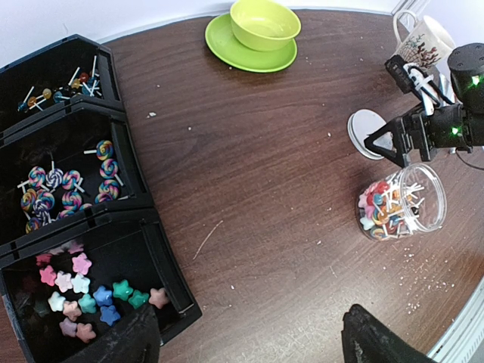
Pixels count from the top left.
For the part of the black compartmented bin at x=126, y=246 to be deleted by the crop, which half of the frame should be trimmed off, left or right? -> left
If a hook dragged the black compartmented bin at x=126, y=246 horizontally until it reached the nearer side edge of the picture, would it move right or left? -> left
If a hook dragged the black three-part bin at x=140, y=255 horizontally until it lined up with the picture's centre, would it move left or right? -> right
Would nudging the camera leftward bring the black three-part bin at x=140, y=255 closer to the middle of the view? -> yes
